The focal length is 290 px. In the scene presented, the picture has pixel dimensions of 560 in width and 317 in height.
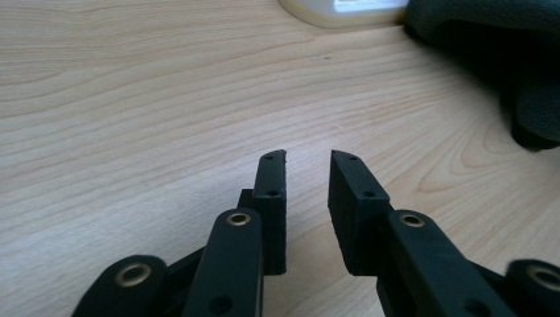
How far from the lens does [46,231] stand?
0.100m

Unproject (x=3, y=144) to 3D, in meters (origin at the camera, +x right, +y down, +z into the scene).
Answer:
(-0.109, -0.006, 0.112)

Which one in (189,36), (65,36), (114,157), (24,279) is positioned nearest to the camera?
(24,279)

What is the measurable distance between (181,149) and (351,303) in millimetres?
98

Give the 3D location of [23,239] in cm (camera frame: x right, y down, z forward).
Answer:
(-8.7, 2.7, 9.7)

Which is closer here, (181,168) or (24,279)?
(24,279)

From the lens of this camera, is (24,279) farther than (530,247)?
No

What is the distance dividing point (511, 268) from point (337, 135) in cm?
11.3

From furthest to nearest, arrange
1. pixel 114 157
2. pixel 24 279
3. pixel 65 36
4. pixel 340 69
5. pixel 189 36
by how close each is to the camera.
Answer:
pixel 340 69, pixel 189 36, pixel 65 36, pixel 114 157, pixel 24 279

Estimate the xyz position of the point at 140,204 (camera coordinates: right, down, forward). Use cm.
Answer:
(-5.6, 1.8, 11.3)

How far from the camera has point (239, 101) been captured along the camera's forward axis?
6.21 inches

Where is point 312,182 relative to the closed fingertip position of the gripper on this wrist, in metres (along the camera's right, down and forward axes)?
(0.006, 0.004, 0.027)

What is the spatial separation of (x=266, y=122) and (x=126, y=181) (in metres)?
0.073

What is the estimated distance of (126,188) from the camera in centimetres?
11.5

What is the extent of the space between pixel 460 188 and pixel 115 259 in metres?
0.177

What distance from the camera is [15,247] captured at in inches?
3.74

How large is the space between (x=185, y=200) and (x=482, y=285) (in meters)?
0.102

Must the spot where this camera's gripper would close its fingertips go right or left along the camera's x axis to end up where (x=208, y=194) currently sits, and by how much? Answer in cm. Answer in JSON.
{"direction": "left", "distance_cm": 4.1}

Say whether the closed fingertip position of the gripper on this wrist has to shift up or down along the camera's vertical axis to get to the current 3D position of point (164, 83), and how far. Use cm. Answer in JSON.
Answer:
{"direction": "up", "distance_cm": 4.7}

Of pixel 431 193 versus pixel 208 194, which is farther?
pixel 431 193

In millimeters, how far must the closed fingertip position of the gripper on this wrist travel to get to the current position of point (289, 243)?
30

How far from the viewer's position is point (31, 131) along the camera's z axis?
0.118m

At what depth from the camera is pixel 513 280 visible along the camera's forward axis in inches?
2.18

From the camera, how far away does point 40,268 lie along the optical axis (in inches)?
3.69

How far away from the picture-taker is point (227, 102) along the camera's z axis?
15.5 centimetres

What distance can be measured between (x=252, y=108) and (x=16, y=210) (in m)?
0.107

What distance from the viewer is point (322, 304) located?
0.111 meters
